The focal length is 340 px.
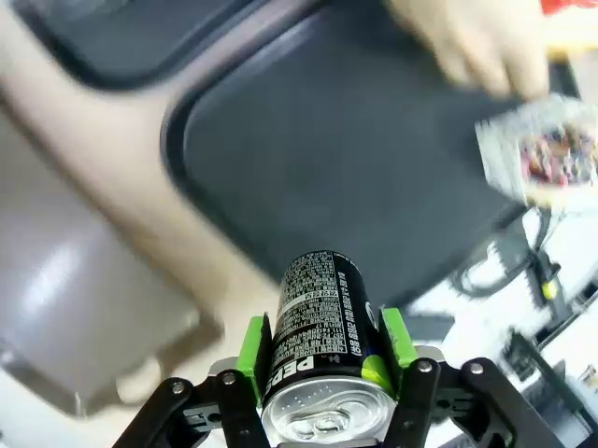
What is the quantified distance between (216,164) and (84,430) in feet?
1.495

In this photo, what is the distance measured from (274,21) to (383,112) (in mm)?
100

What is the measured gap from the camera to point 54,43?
0.545 feet

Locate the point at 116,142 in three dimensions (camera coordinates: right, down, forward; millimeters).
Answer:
(-130, -61, 211)

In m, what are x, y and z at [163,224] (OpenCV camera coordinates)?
(-0.102, -0.003, 0.243)

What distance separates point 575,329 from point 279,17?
35.72 inches

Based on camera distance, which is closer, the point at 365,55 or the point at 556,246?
the point at 365,55

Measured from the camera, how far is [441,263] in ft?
0.984

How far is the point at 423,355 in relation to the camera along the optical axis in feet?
0.368

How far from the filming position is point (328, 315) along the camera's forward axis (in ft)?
0.424

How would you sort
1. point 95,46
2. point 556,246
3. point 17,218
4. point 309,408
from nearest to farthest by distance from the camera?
point 309,408
point 95,46
point 17,218
point 556,246

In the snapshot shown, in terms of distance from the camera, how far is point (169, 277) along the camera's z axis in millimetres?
263

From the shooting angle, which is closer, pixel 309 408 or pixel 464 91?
pixel 309 408

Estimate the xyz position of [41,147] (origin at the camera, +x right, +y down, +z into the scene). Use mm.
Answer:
(-194, -61, 197)

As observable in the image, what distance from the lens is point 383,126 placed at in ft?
0.770

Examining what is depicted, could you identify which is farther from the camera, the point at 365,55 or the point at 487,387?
the point at 365,55

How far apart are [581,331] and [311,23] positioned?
0.937m

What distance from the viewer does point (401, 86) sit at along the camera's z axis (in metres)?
0.223

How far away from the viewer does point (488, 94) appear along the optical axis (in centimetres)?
23.1

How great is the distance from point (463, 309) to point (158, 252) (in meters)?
0.518

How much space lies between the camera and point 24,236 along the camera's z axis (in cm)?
22.3

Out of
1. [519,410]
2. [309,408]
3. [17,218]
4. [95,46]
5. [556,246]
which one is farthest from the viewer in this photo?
[556,246]

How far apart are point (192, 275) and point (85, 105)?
0.158m
